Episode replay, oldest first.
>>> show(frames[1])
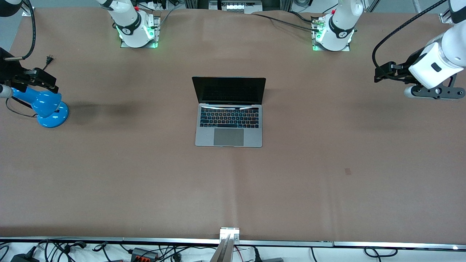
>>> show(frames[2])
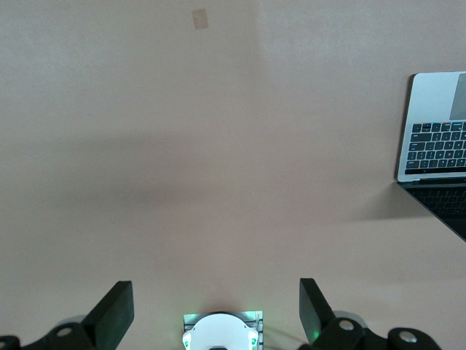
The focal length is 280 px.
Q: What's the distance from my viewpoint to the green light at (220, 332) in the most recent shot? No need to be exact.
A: About 65 cm
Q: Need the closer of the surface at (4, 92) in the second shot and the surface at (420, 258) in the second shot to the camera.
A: The surface at (4, 92) in the second shot
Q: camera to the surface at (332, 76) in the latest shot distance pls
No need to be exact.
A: About 51 cm
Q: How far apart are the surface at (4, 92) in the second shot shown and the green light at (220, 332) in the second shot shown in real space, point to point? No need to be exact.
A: About 65 cm
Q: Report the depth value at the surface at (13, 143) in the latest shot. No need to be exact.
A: About 54 cm
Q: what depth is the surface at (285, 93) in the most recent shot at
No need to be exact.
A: About 52 cm
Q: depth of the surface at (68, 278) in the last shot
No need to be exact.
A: About 64 cm
